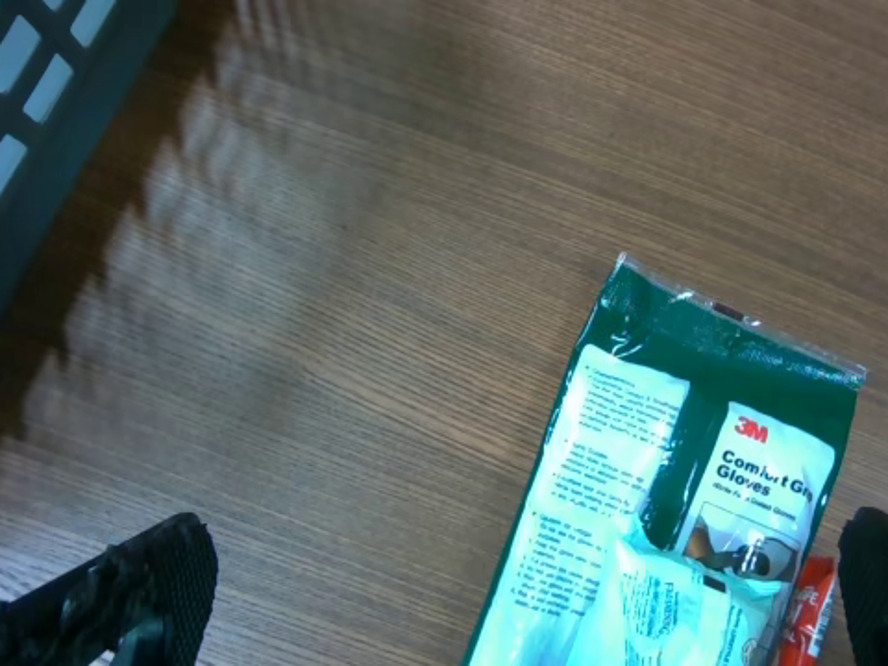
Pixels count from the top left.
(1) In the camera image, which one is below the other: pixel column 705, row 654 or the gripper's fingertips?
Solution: Pixel column 705, row 654
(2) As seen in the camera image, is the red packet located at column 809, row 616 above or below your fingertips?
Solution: Below
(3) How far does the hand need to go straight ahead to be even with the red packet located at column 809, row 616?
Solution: Around 10.2 cm
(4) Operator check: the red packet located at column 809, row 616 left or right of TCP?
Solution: Right
